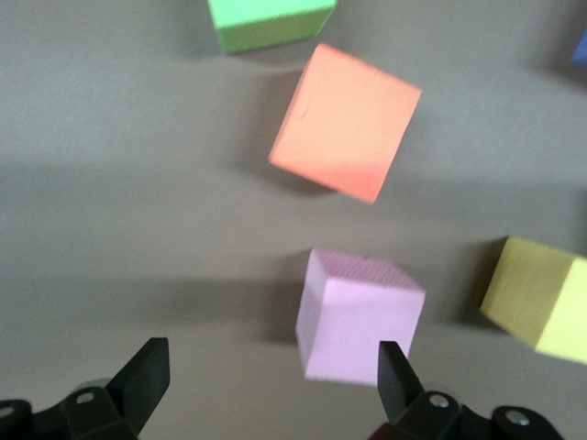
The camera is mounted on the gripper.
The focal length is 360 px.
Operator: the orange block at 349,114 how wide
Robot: Maybe 60 millimetres.
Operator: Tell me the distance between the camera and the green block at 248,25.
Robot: The camera is 175 millimetres from the green block at 248,25.
